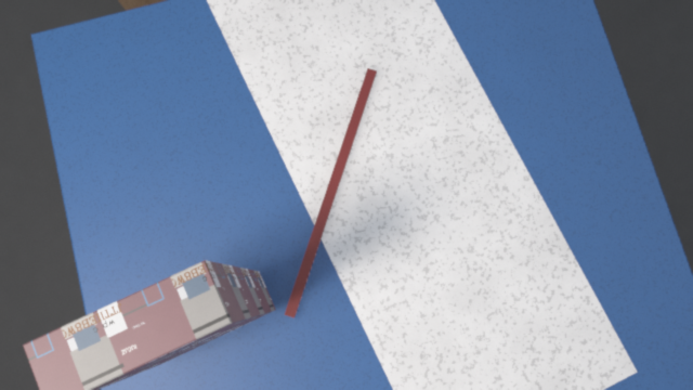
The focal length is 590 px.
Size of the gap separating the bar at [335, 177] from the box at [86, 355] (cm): 1.0
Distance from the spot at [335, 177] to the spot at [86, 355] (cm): 30.6
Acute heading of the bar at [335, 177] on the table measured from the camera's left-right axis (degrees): 72
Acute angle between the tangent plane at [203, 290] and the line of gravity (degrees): 90
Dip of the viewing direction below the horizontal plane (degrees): 81
